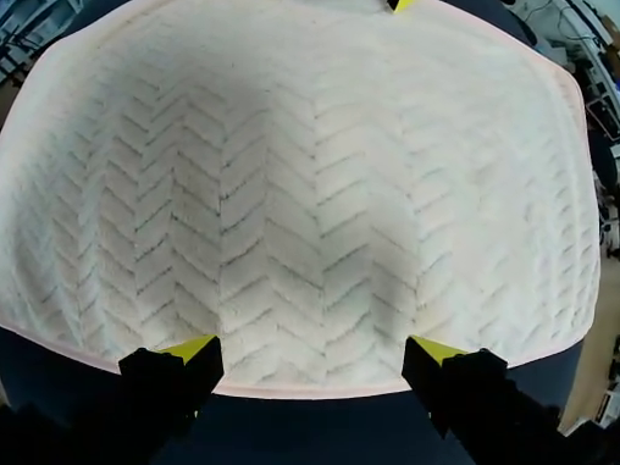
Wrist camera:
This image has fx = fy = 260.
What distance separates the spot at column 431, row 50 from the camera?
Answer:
~15.1 centimeters
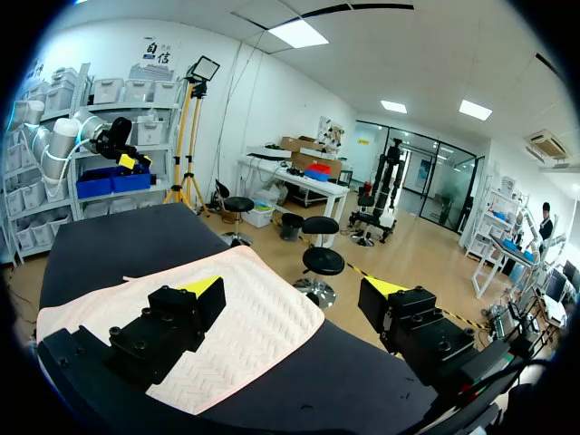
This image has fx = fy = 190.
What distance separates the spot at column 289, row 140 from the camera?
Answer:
~281.5 centimeters
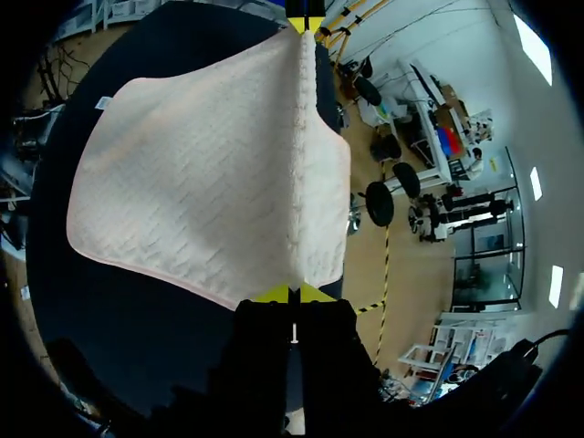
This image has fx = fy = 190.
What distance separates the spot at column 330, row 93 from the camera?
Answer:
~46.9 centimeters
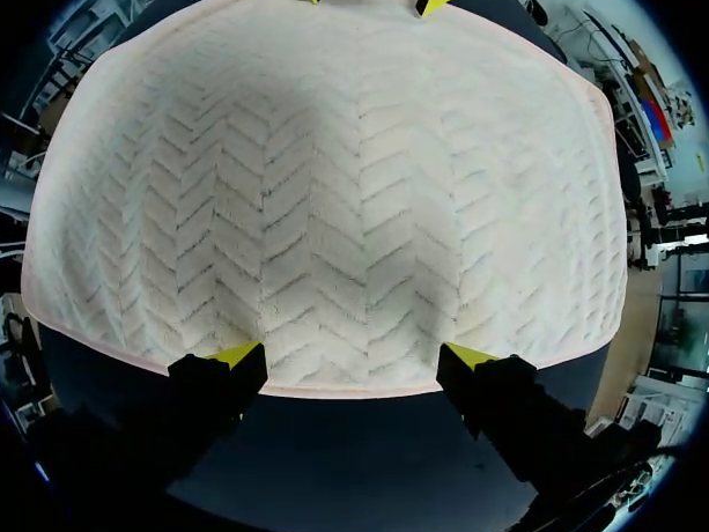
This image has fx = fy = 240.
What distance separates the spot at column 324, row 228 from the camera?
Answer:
~11.3 centimeters
